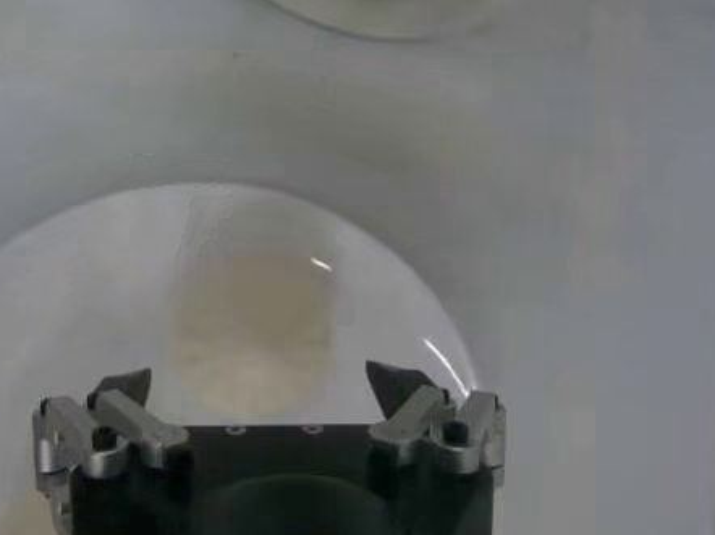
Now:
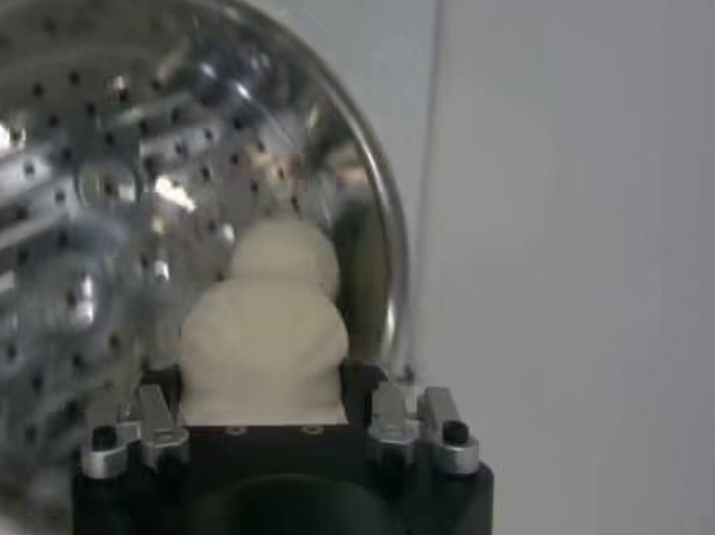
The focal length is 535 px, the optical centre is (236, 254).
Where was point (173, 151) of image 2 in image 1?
out of view
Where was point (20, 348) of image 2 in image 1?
out of view
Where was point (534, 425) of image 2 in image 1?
out of view
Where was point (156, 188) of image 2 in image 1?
out of view
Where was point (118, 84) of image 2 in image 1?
out of view
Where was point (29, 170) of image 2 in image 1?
out of view
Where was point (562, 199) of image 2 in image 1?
out of view
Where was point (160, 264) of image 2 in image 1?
out of view
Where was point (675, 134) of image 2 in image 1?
out of view
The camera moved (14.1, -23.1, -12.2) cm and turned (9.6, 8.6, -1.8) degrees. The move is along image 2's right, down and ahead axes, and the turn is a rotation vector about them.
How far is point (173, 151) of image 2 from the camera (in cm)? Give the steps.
Match in image 1: out of view, so can't triangulate
Depth by eye ≈ 35.8 cm
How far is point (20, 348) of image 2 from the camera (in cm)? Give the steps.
Match in image 1: out of view, so can't triangulate
Depth by eye ≈ 30.0 cm
